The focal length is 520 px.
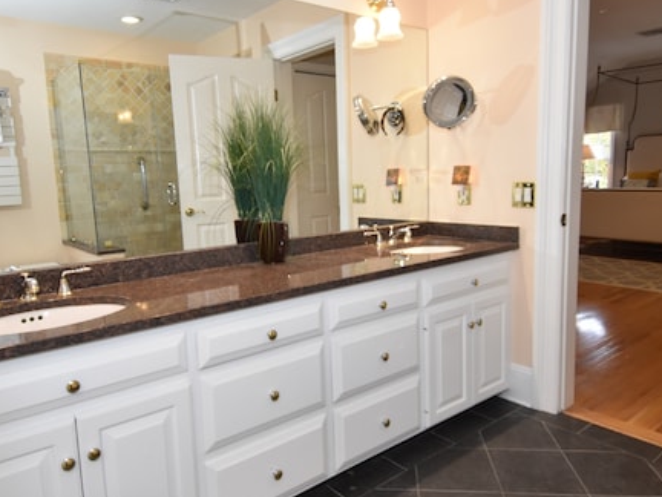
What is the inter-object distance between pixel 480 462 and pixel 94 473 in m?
1.45

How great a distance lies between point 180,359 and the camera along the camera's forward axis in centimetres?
140

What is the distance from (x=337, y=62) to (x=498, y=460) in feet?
6.30

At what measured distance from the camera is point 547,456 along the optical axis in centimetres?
210

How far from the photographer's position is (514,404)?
2552 millimetres

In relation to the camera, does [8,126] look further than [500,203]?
No

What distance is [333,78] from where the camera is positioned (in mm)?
2525

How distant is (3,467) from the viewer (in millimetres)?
1165

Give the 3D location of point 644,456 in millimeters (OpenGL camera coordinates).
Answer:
(1250, -828, -2076)

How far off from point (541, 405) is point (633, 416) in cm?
40

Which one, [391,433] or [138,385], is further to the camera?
[391,433]

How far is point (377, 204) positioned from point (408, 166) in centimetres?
29

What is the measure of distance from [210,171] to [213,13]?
0.62 metres

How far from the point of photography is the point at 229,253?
82.5 inches

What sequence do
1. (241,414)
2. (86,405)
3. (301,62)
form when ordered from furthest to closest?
(301,62) → (241,414) → (86,405)

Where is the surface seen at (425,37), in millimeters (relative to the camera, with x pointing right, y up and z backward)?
(499, 1118, -2738)

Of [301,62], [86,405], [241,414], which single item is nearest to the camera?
[86,405]

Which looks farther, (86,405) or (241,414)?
(241,414)

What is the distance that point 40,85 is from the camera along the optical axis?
1.62 metres

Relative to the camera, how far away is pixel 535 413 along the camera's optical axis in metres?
2.45

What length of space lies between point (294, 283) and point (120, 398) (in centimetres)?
63

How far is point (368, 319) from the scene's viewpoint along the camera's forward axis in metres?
1.86

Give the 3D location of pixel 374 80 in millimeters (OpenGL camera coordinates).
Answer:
(226, 871, -2677)
